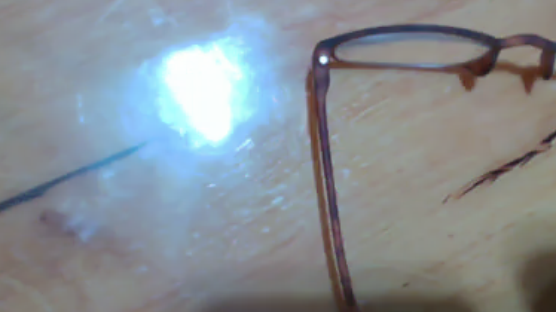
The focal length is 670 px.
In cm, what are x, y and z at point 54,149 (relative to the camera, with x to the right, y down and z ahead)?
(-7.1, -0.2, 21.4)

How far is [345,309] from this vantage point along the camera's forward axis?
22.0 centimetres

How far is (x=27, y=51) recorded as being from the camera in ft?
0.71

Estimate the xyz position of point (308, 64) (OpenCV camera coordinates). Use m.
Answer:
(0.010, -0.030, 0.224)

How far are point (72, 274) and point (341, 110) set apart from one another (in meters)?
0.10

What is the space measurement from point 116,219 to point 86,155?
22mm

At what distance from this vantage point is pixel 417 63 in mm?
228

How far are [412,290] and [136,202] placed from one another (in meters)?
0.10

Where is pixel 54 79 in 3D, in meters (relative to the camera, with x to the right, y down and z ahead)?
(-0.071, -0.024, 0.216)

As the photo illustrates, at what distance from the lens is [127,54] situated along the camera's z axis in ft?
0.72

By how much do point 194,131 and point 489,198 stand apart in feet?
0.34

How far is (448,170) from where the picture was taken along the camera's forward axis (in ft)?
0.74

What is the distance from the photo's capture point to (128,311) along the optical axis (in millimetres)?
213

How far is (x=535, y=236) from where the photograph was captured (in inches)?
8.97

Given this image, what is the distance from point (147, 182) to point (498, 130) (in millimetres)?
119

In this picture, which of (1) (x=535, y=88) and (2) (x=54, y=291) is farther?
(1) (x=535, y=88)

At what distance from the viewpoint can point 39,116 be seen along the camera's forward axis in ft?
0.70

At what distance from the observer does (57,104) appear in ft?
0.71

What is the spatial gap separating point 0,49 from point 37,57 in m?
0.01
